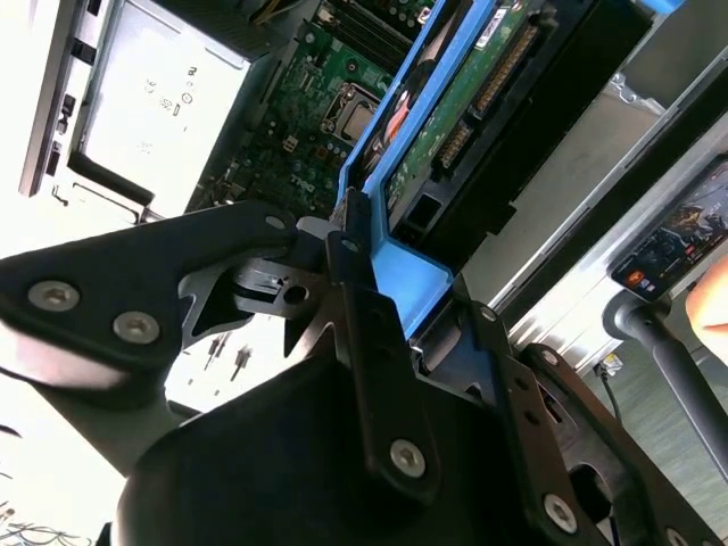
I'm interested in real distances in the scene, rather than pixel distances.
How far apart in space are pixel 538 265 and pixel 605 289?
0.870 feet

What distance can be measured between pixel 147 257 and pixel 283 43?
0.367 meters

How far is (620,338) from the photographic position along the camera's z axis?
1.870 feet

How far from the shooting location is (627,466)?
9.0 centimetres

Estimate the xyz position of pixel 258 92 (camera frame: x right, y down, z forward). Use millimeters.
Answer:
(-96, -164, 414)

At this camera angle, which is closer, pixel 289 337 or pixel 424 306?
pixel 289 337

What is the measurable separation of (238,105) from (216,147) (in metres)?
0.035

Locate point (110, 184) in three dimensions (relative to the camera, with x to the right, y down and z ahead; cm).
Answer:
(-17.5, -5.9, 31.0)

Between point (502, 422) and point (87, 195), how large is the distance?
1.048 feet

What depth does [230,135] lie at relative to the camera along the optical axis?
0.356 m

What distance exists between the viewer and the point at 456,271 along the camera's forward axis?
13.6cm

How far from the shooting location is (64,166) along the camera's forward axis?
29.7cm

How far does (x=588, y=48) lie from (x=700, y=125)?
0.231m

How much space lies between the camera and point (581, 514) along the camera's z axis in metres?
0.071

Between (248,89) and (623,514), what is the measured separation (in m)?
0.316

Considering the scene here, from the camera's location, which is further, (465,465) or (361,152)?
(361,152)

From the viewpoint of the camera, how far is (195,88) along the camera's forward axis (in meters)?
0.279

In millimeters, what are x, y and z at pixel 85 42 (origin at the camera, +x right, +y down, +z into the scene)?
(-161, -132, 258)

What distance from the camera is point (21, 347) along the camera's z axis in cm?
6.1

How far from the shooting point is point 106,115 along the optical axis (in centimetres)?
28.8

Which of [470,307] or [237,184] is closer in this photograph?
[470,307]

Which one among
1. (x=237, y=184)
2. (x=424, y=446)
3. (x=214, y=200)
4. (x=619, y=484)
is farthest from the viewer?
(x=237, y=184)

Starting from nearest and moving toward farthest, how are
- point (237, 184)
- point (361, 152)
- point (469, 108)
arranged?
point (469, 108), point (361, 152), point (237, 184)
